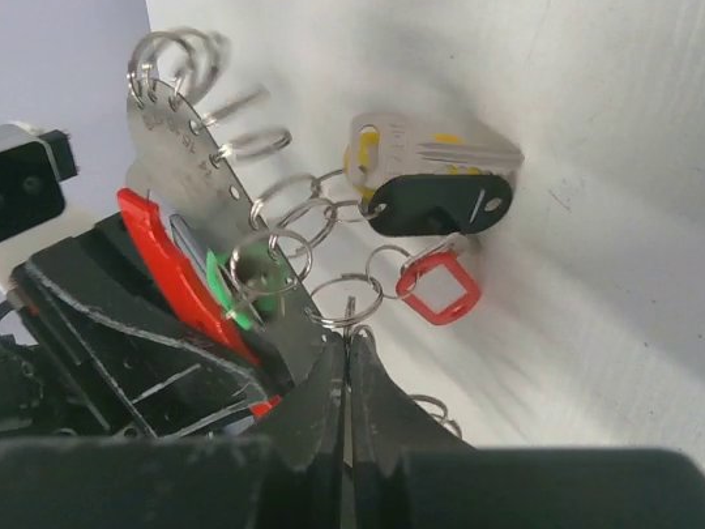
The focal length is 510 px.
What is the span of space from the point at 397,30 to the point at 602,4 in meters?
0.085

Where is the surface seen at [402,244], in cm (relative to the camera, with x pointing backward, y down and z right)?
(-23.0, -0.9, 2.3)

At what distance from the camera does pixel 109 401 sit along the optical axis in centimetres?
22.6

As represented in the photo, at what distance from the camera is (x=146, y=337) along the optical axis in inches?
8.03

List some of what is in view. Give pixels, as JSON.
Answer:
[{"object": "keyring", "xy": [257, 144]}]

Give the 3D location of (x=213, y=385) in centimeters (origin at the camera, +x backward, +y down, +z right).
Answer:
(-20.1, 4.9, -5.5)

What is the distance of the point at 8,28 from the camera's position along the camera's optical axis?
0.525m

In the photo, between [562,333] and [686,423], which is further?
[562,333]

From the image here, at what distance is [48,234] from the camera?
0.783ft

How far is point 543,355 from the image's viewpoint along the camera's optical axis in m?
0.170

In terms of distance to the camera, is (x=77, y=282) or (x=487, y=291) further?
(x=77, y=282)

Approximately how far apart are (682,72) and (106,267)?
0.702 ft

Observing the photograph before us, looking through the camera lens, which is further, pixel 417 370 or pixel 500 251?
pixel 417 370

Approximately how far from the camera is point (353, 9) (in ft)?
0.704

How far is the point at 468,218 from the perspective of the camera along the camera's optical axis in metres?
0.165

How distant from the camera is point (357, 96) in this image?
229 mm

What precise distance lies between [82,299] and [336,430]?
16.9 cm

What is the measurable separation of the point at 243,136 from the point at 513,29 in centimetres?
24.9
